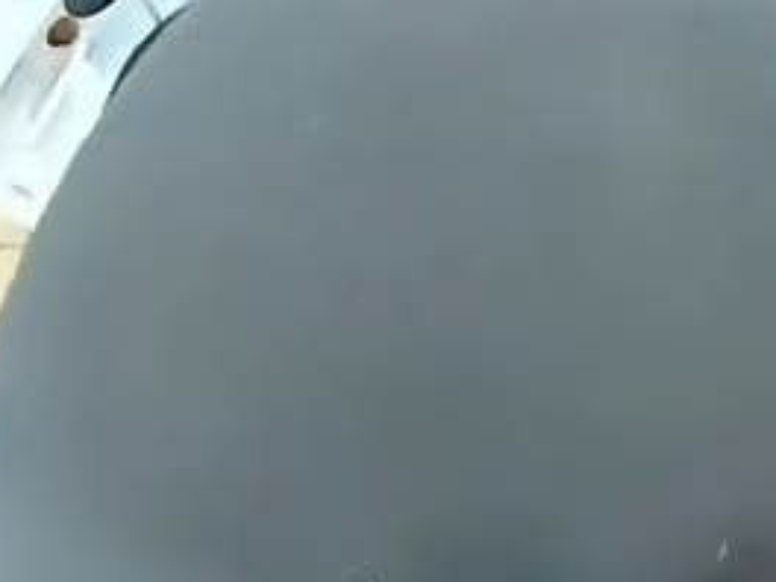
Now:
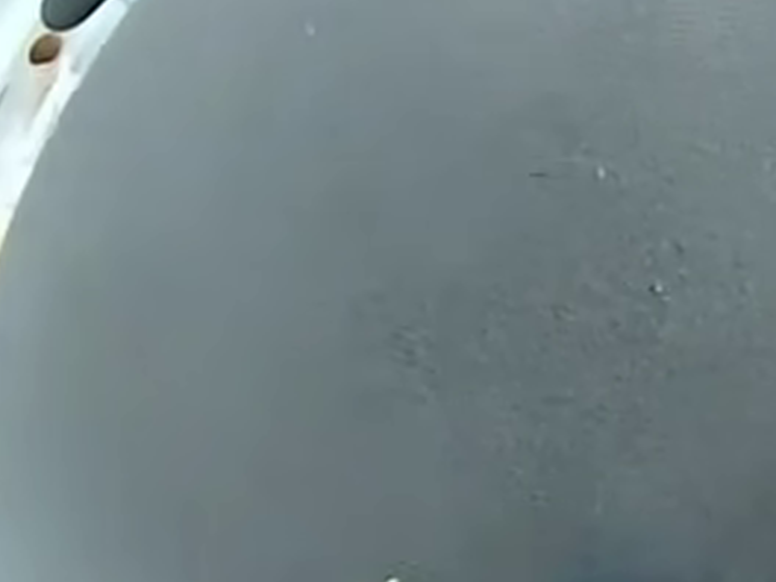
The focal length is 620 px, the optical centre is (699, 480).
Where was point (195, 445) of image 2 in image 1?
[200, 455]
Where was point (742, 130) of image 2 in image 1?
[672, 232]
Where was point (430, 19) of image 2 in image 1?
[423, 99]
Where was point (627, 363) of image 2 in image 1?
[563, 423]
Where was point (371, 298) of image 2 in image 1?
[361, 350]
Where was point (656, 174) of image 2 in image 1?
[598, 267]
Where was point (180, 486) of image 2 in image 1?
[184, 489]
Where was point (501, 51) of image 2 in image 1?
[480, 140]
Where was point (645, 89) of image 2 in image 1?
[596, 189]
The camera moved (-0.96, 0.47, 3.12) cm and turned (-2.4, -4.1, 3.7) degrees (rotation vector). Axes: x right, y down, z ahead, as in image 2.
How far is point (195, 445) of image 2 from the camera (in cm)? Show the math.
In image 1: (200, 455)
Lens distortion: too large to triangulate
Estimated depth ≈ 12.1 cm
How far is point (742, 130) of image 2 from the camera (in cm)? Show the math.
In image 1: (672, 232)
Lens distortion: too large to triangulate
Estimated depth ≈ 11.8 cm
